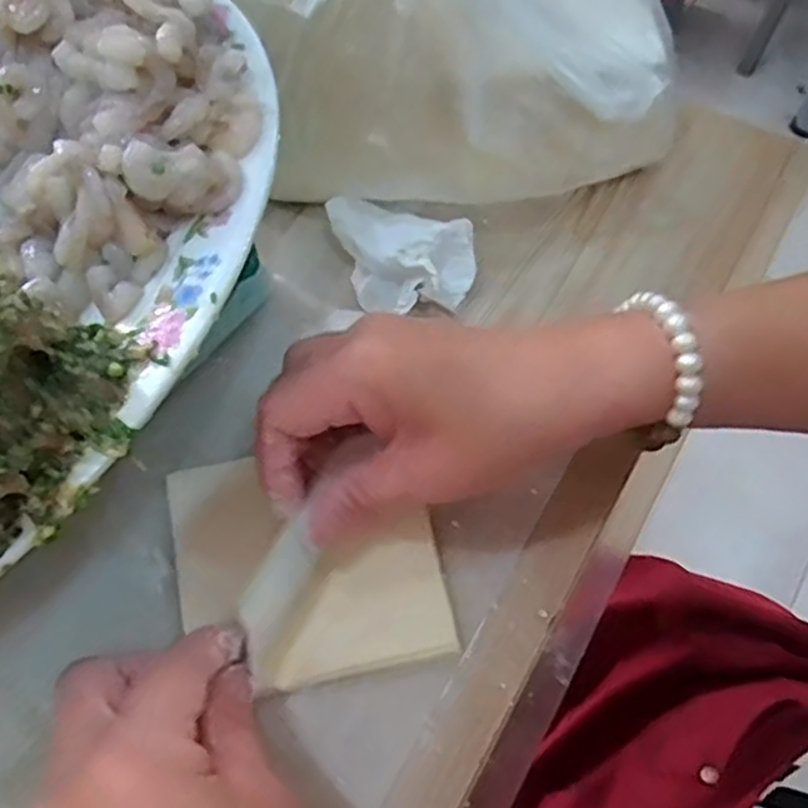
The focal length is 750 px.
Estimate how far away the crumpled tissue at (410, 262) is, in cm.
35.0
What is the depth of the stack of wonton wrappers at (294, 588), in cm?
29.7
